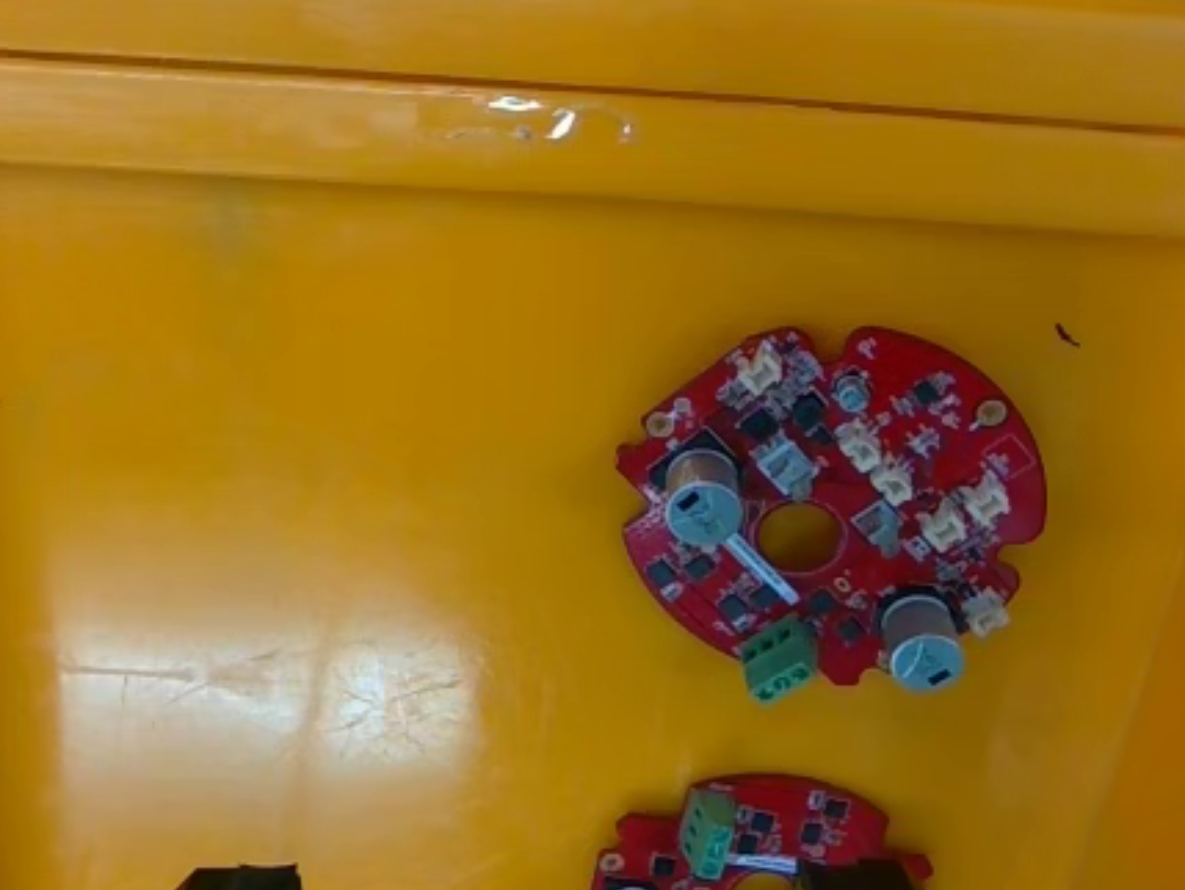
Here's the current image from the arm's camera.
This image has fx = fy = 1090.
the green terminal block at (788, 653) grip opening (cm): 1.8
